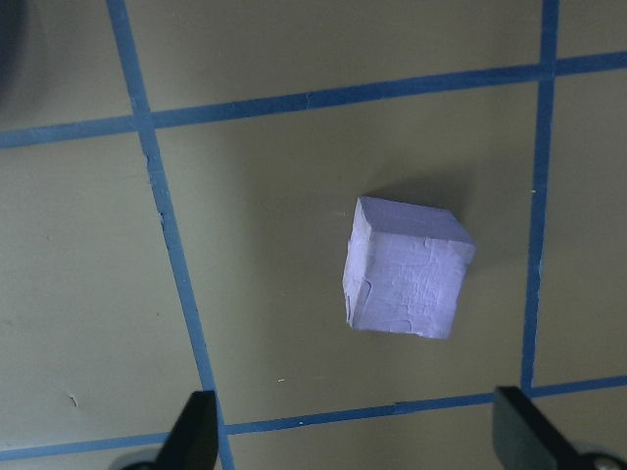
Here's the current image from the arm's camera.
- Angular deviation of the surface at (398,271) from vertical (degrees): 86
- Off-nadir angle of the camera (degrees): 21
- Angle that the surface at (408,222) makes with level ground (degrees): 89
